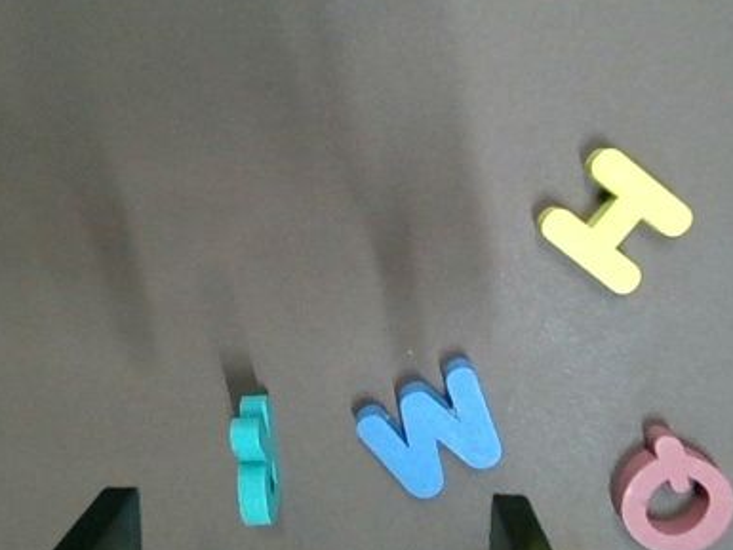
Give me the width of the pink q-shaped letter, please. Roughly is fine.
4 cm wide.
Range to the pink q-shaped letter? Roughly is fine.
About 21 cm from the camera.
